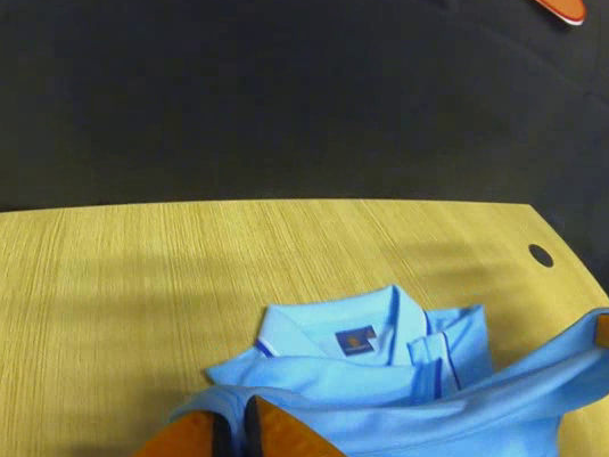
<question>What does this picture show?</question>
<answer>It shows a gripper handling a collared garment on a tabletop.</answer>
<question>If I'm looking through this camera, how far away is the light blue polo shirt at [373, 375], in centimeters? Answer in a sentence.</question>
<answer>The light blue polo shirt at [373, 375] has a depth from the camera of 27.9cm.</answer>
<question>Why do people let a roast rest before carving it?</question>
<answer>Resting helps the meat hold on to its juices when it is cut.</answer>
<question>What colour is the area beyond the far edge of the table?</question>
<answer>It is black or very dark grey.</answer>
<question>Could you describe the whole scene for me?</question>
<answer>A partly folded piece of clothing with a collar lies on a table with a wood-grain top, and part of it is lifted up towards the right. Parts of a gripper show at the bottom edge, up against the fabric. Behind the table everything is dark, apart from a small bright object at the top right corner.</answer>
<question>Let me know the depth of the wooden table at [21, 341]. (Unit: centimeters) Tell me briefly.</question>
<answer>The depth of the wooden table at [21, 341] is 22.5cm.</answer>
<question>Distance of the spot at pixel [83, 385] from the lens, in centimeters? Answer in a sentence.</question>
<answer>Relative to the camera, the spot at pixel [83, 385] sits at a depth of 21.6cm.</answer>
<question>camera-to-spot at pixel [322, 278] minus camera-to-spot at pixel [266, 105], in centimeters? Answer in a sentence.</question>
<answer>The spot at pixel [322, 278] is more remote from the camera than the spot at pixel [266, 105] by 5.1cm.</answer>
